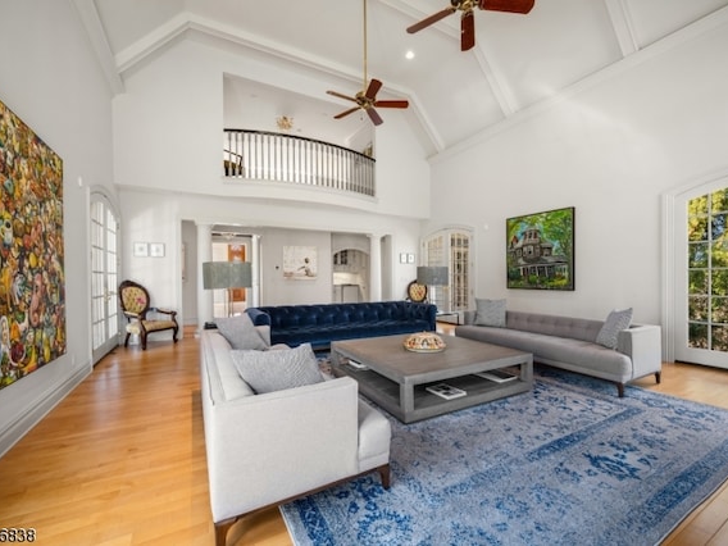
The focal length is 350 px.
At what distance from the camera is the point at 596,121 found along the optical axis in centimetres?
504

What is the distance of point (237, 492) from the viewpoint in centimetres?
147

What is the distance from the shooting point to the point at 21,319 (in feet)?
8.15

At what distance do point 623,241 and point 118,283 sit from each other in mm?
7815

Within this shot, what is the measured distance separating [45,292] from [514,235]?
21.0 ft

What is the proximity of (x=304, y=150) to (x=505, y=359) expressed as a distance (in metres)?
6.05

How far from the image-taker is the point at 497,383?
3.18 m

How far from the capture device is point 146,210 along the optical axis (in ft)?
20.4

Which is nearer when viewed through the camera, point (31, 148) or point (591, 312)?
point (31, 148)

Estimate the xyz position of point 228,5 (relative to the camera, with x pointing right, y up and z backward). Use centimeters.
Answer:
(-208, 414, -543)

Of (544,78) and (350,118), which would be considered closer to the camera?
(544,78)

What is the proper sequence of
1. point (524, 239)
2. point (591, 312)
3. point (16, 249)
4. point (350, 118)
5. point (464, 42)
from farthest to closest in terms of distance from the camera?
point (350, 118), point (524, 239), point (591, 312), point (464, 42), point (16, 249)

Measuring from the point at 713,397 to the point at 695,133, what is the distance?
3090 mm

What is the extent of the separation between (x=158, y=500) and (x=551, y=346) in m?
3.61

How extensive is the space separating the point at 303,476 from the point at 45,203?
123 inches

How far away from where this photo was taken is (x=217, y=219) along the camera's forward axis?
6615 mm

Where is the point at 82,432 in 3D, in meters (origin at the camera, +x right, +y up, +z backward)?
(-2.08, -1.18, -2.65)

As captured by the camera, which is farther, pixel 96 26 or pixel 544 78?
pixel 544 78

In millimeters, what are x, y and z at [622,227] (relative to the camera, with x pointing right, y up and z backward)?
(3688, 648, -4770)

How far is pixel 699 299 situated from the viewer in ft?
13.3

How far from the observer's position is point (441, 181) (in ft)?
27.1

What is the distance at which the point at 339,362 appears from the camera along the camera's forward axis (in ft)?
12.6

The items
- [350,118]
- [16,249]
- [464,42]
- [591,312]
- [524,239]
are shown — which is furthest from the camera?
[350,118]
